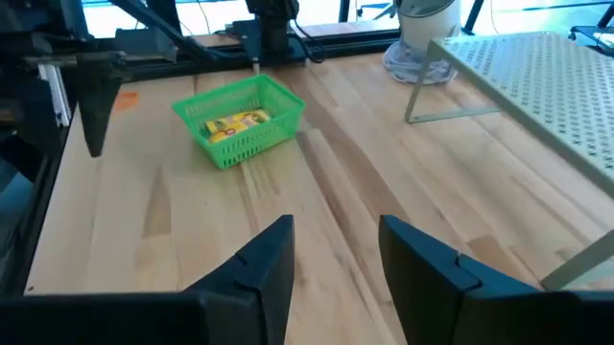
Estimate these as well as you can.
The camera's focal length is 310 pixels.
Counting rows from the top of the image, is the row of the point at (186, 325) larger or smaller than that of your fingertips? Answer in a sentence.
The row number is larger for the point at (186, 325).
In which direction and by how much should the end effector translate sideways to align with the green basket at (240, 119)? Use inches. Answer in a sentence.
To line the gripper up with the green basket at (240, 119), it needs to move 4.7 inches left.
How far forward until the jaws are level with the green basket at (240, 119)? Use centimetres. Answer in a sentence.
Along the tool axis, the green basket at (240, 119) sits beyond the tool tip by 36.0 centimetres.
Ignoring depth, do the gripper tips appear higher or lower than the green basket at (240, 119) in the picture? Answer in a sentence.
The gripper tips are lower in the picture.
